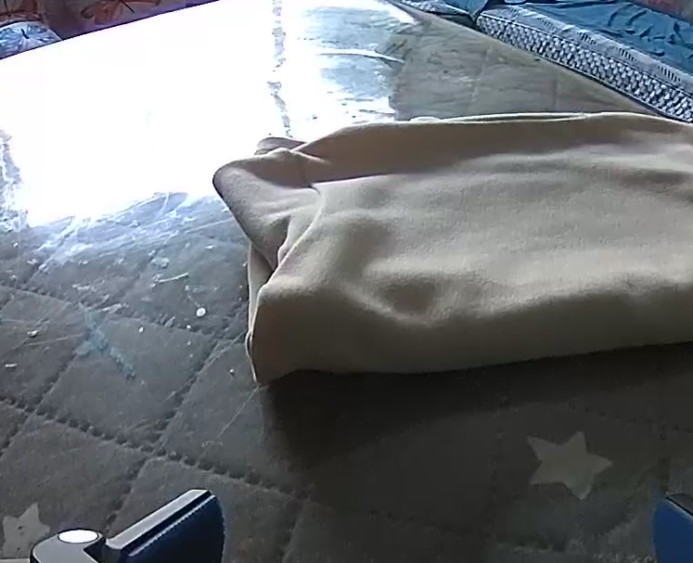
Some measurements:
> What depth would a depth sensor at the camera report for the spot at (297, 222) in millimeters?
From the lens, the spot at (297, 222) is about 240mm away.
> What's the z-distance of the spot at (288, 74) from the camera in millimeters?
The spot at (288, 74) has a depth from the camera of 458mm.
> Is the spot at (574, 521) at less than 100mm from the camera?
No.
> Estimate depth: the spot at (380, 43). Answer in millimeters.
In this image, the depth of the spot at (380, 43) is roughly 509mm.
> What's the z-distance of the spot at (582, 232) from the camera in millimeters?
The camera sees the spot at (582, 232) at a depth of 252mm.
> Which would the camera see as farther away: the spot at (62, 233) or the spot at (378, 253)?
Of the spot at (62, 233) and the spot at (378, 253), the one sitting further away is the spot at (62, 233).
